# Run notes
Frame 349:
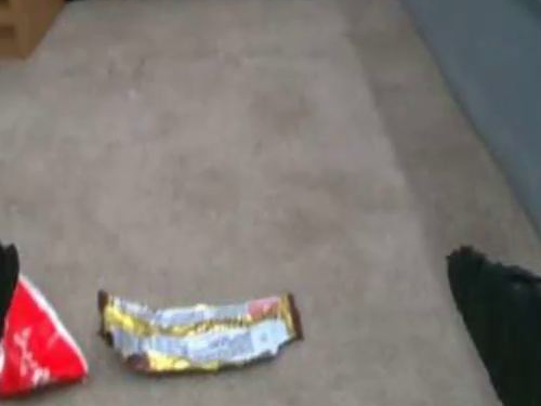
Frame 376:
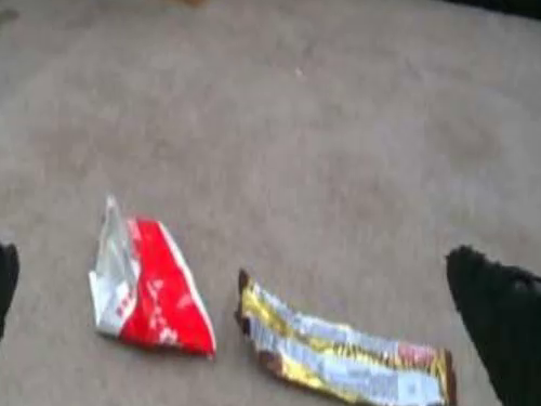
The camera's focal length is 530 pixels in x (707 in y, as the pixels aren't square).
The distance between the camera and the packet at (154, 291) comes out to 46.7 cm.
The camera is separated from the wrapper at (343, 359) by 47.5 cm.
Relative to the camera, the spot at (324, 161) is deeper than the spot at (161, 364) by 27.7 cm.
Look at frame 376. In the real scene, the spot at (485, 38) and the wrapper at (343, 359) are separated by 82.8 cm, point to point.
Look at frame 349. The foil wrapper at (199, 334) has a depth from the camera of 50.7 cm.
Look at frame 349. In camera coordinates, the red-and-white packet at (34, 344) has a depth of 46.2 cm.
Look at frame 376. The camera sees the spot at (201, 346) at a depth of 44.8 cm.
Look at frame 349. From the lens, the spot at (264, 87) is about 94.0 cm away.
